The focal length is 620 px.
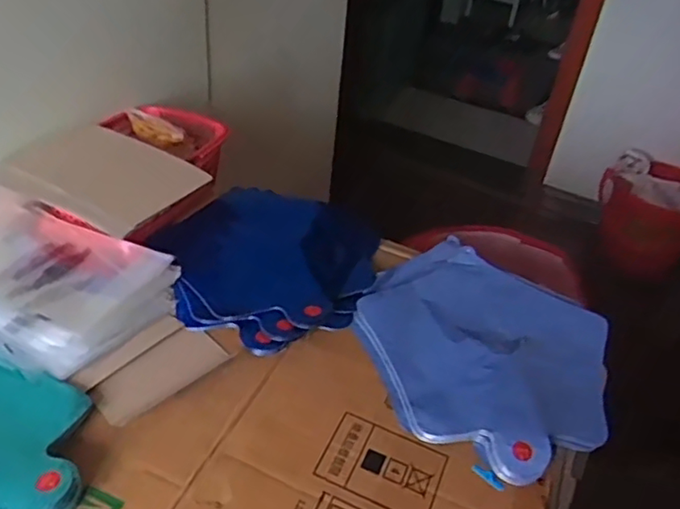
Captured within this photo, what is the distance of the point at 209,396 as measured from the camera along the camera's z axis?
1.714ft

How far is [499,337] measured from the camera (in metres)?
0.620

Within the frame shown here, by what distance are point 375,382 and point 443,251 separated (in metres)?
0.232

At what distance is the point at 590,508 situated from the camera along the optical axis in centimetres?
148.2

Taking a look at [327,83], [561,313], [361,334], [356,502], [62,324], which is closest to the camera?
[356,502]

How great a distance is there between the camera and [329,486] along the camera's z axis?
476 millimetres

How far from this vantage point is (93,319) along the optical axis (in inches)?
21.48

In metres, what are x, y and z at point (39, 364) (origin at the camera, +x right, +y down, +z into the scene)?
(-0.254, 0.093, 0.527)

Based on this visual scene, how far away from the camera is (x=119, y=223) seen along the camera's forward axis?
23.07 inches

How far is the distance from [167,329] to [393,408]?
0.218m

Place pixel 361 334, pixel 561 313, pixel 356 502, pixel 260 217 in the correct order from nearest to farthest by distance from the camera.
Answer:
1. pixel 356 502
2. pixel 361 334
3. pixel 561 313
4. pixel 260 217

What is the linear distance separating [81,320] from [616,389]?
4.784 feet

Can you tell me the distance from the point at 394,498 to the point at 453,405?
95 millimetres

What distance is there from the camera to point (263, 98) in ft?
4.702

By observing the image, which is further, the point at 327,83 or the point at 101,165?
the point at 327,83

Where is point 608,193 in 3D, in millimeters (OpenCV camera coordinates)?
(1080, -244, 2505)

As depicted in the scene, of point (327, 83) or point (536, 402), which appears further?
point (327, 83)

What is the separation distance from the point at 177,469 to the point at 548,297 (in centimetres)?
43.1

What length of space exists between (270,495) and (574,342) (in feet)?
1.133

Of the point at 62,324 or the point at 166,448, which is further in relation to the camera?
the point at 62,324

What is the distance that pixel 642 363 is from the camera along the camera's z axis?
1.658 meters

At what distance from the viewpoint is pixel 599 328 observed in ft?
2.141

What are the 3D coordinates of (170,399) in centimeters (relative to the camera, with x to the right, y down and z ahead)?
(-13.9, 11.9, 51.2)
